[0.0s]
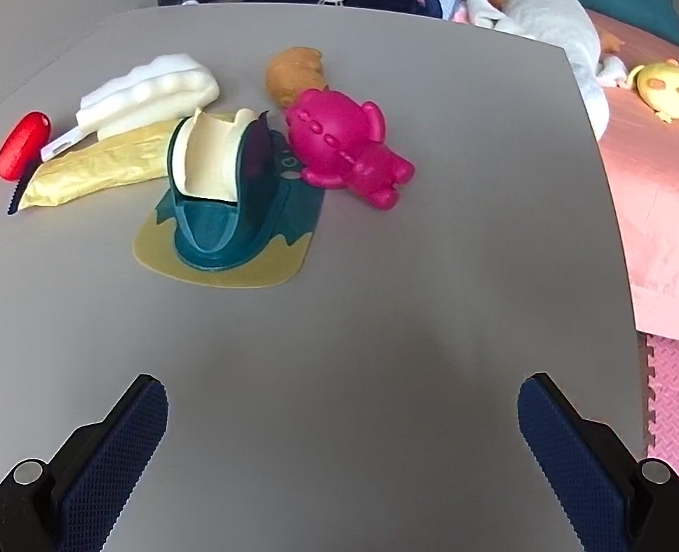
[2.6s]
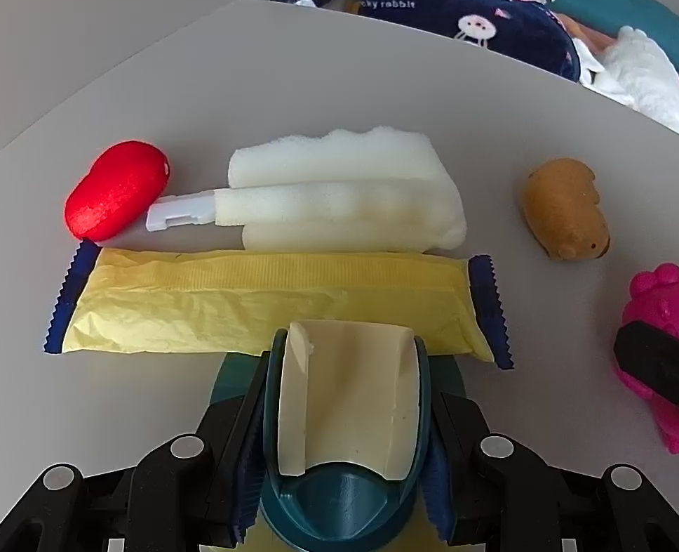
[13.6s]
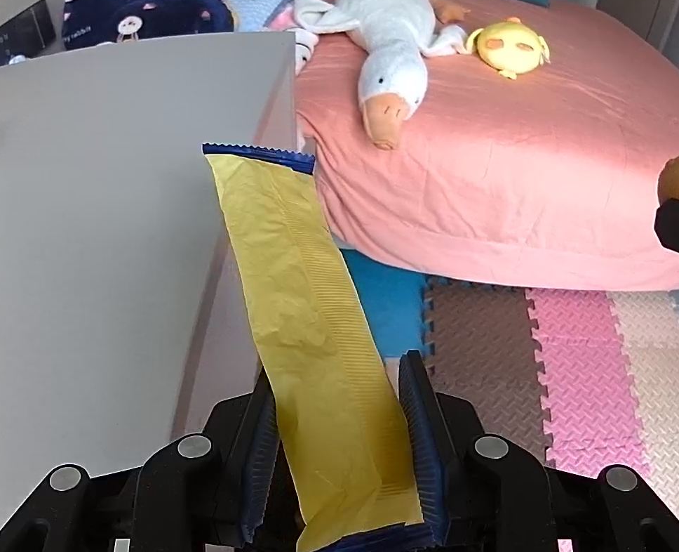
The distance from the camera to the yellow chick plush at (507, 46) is 94.3 cm.
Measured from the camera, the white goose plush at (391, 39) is 84.3 cm away.
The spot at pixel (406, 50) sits 80.7 cm from the camera.
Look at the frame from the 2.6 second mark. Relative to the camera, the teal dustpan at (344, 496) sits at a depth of 8.5 cm.
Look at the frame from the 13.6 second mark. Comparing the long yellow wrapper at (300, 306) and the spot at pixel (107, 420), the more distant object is the spot at pixel (107, 420).
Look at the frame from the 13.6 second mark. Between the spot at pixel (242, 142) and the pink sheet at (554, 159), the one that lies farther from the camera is the pink sheet at (554, 159).
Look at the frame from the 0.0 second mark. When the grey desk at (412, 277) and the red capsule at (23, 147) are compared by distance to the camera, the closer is the grey desk.
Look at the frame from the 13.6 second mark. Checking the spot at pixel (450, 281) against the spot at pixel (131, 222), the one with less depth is the spot at pixel (131, 222).
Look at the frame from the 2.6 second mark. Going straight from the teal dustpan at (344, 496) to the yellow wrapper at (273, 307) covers 5.9 cm.
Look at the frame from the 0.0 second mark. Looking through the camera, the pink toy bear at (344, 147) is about 18.0 cm away.
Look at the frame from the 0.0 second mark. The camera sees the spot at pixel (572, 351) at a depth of 15.1 cm.
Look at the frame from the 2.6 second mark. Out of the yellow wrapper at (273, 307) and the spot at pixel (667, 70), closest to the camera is the yellow wrapper at (273, 307).
